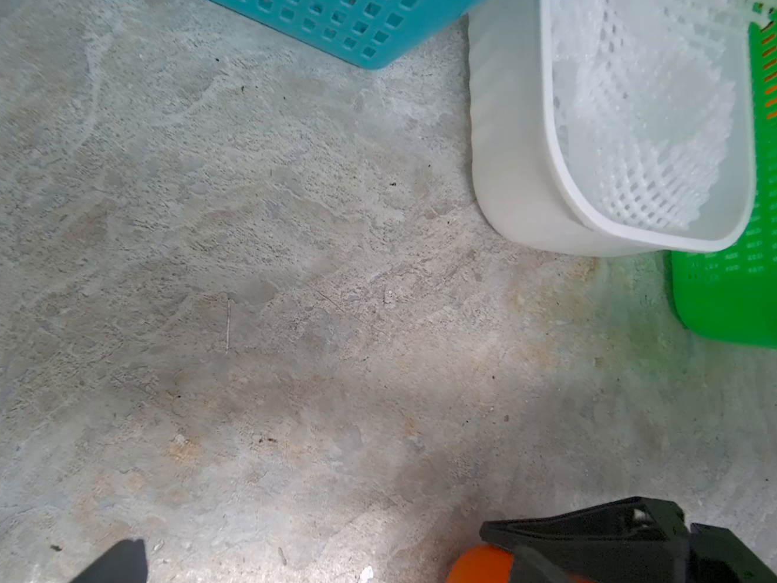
Which horizontal direction does the blue basket at [362, 9] take toward the green basket at [765, 293] in this image, right or left?
right

Down or up in the picture: which way must the blue basket at [362, 9] go to end up at the green basket at [765, 293]?
down

